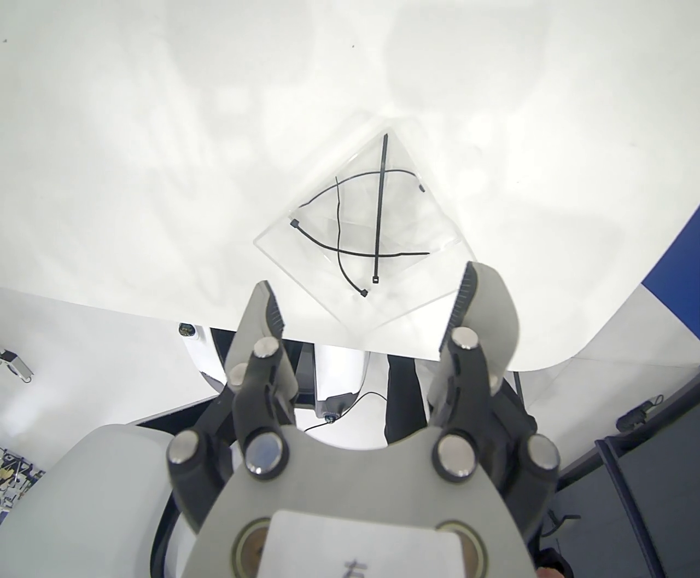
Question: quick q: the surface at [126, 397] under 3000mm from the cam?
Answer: yes

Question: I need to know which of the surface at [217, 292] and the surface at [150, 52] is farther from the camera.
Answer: It's the surface at [217, 292].

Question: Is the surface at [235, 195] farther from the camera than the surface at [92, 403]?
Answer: no

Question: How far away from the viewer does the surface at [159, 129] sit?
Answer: That's 145mm.

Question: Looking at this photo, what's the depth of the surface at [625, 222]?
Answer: Maybe 157mm.

